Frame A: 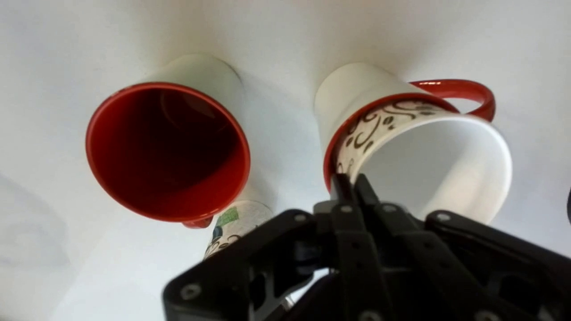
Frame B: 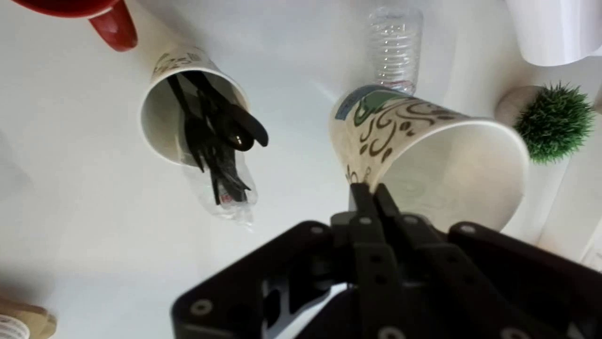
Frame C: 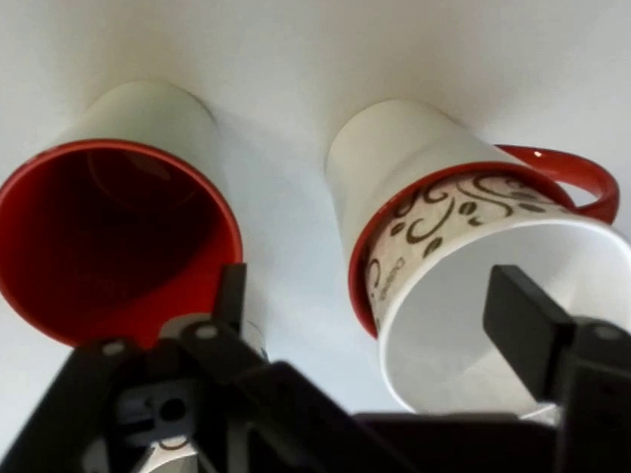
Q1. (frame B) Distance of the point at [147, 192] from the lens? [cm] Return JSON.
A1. {"value_cm": 43.3}

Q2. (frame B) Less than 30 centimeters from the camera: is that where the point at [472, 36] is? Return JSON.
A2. {"value": false}

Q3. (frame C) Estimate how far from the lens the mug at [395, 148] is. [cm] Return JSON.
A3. {"value_cm": 22.9}

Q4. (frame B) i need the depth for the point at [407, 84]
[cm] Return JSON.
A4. {"value_cm": 42.1}

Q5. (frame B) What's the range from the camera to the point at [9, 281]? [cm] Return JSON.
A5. {"value_cm": 43.5}

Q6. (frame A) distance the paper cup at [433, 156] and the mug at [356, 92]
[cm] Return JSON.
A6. {"value_cm": 6.2}

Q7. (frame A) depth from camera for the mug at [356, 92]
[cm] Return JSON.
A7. {"value_cm": 20.7}

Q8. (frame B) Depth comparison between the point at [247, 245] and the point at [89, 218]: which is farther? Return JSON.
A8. {"value": "point at [247, 245]"}

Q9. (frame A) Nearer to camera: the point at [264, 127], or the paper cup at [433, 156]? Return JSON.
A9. {"value": "paper cup at [433, 156]"}

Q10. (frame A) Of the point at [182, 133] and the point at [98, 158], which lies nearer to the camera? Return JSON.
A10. {"value": "point at [98, 158]"}

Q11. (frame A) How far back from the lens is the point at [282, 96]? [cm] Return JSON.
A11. {"value_cm": 28.1}

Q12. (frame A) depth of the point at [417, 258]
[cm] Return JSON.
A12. {"value_cm": 9.2}

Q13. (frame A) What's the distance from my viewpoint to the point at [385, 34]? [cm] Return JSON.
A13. {"value_cm": 26.1}

